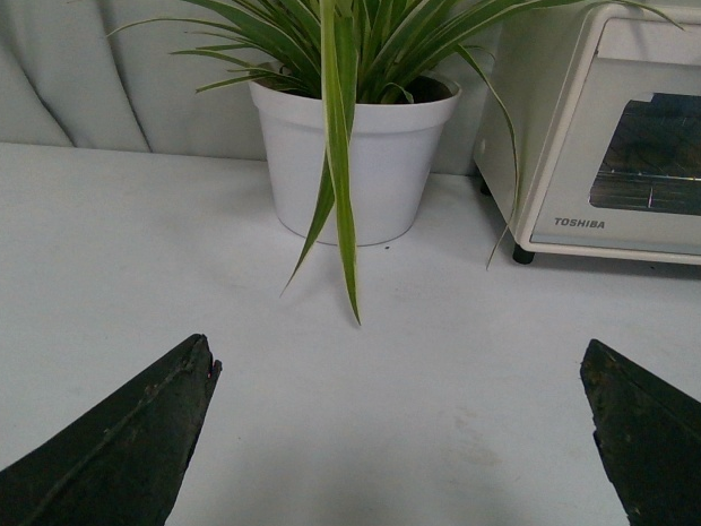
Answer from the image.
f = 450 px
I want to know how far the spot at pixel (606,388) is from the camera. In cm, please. 8.8
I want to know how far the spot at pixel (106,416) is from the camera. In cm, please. 7.0
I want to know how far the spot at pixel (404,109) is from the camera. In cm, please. 32.0
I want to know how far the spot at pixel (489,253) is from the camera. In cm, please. 41.8
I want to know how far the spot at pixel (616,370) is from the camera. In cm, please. 8.6
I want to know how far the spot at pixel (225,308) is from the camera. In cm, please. 32.9
